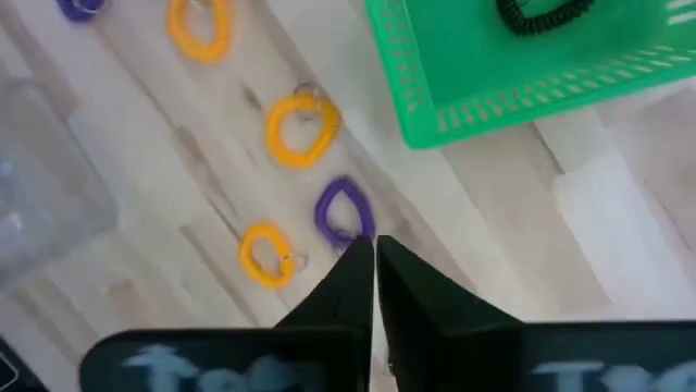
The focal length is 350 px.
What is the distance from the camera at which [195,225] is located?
0.30 m

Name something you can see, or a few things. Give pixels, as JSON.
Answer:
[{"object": "black spring keychain", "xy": [544, 13]}]

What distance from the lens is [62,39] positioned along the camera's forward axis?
276 mm

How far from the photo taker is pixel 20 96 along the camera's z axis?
0.992 feet

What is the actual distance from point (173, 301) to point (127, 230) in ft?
0.26

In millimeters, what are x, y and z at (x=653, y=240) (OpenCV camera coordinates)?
(193, 29, 220)

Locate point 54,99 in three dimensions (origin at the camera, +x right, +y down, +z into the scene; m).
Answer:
(-0.245, -0.080, 0.295)

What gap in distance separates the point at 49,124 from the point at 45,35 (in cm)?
7.3

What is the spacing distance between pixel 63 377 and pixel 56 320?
0.08 meters

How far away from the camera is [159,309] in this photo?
1.121 feet

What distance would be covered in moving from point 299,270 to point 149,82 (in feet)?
0.61

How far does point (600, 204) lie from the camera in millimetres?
221

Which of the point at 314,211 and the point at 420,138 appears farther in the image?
the point at 314,211

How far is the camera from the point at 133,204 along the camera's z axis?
12.17 inches

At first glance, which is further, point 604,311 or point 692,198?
point 604,311

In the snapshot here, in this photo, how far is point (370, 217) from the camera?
25.7 cm

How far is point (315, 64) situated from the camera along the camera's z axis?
0.24 metres

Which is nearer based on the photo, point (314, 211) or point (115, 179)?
point (314, 211)
